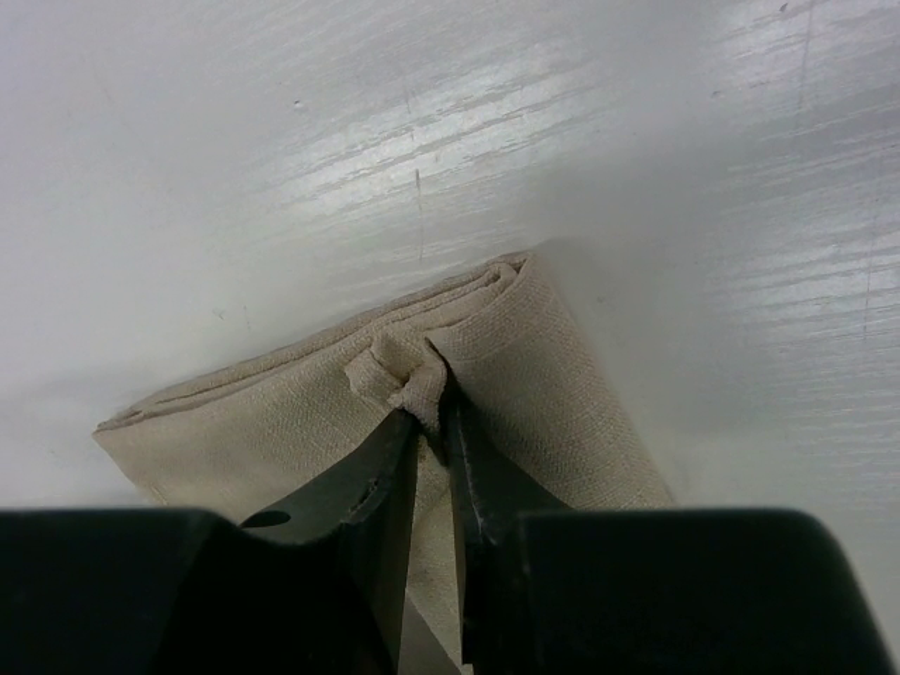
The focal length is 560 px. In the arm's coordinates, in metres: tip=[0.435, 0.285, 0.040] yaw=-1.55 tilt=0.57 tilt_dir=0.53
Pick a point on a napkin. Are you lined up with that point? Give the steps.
Napkin: at (281, 408)
Going straight down, the gripper lands at: (433, 413)
Gap right in the image ≈ -0.046 m
Gap up in the image ≈ -0.005 m
Image right, in the arm's axes = (cos(yaw), sin(yaw)) = (cos(-1.55), sin(-1.55)) = (0.021, -1.000)
Image up, in the arm's axes = (-sin(yaw), cos(yaw)) = (1.000, 0.021)
Move = gap right × image right + gap up × image up = -0.046 × (0.021, -1.000) + (-0.005) × (1.000, 0.021) = (-0.006, 0.046) m
New position = tip + move = (0.435, 0.285) + (-0.006, 0.046) = (0.429, 0.331) m
Distance to move = √((-0.006)² + 0.046²) = 0.046 m
Lined up (within 0.02 m)? 0.046 ≥ 0.02, so no
